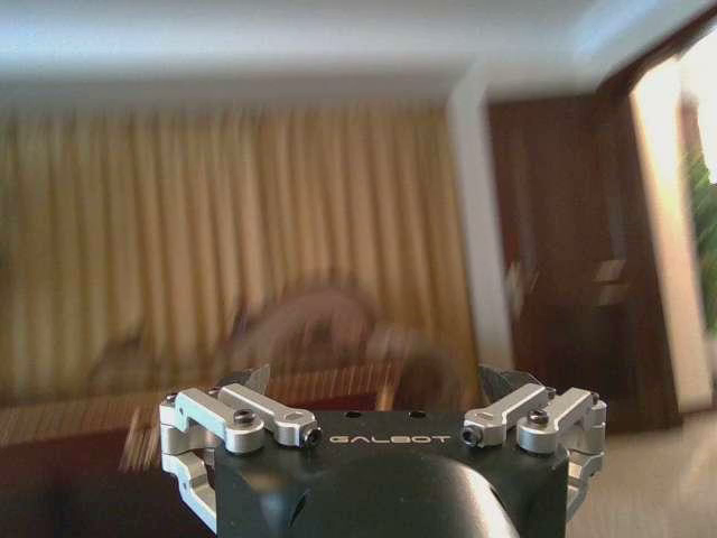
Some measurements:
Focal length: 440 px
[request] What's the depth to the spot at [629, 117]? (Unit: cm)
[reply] 198 cm.
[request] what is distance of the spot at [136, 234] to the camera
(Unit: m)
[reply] 2.27 m.
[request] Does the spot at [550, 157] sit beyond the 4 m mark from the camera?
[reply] Nope.
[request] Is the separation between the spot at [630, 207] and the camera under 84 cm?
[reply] Nope.
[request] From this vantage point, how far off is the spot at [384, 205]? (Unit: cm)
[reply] 248 cm.
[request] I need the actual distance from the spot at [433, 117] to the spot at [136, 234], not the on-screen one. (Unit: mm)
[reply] 1746 mm.
